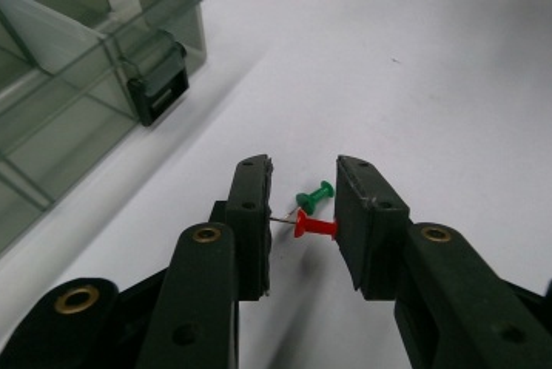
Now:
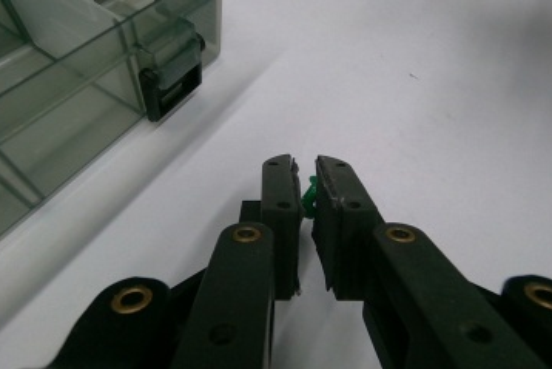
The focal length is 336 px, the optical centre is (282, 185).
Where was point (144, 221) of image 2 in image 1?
[142, 216]
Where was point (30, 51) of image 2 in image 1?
[37, 74]
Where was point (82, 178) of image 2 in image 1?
[87, 182]
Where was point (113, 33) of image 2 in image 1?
[99, 49]
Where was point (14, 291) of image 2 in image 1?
[33, 282]
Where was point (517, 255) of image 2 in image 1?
[502, 225]
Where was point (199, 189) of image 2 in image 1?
[191, 183]
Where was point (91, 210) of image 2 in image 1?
[96, 209]
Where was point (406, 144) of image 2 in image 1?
[388, 127]
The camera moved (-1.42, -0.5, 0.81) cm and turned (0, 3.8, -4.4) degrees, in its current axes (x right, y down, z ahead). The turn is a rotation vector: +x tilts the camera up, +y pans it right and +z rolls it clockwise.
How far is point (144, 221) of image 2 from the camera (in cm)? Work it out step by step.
Same point in image 1: (142, 216)
Lens distortion: small
With the camera's turn undone = (142, 216) rotated by (0, -3.8, 4.4) degrees = (113, 205)
Shift in x = 113 − 144 = -31 px
Pixels from centre = 113 − 282 = -169 px
Depth = (focal length × move right − pixels from centre × move ahead) / shift = (336 × (-1.42) − (-169) × 0.81) / (-31) = (-477.12 − (-136.89)) / (-31) = -340.23 / (-31) = 11.0 cm
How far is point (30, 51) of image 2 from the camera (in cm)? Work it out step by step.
Same point in image 1: (37, 74)
Lens distortion: small
With the camera's turn undone = (37, 74) rotated by (0, -3.8, 4.4) degrees = (11, 48)
Shift in x = 11 − 30 = -19 px
Pixels from centre = 11 − 282 = -271 px
Depth = (focal length × move right − pixels from centre × move ahead) / shift = (336 × (-1.42) − (-271) × 0.81) / (-19) = (-477.12 − (-219.51)) / (-19) = -257.61 / (-19) = 13.6 cm
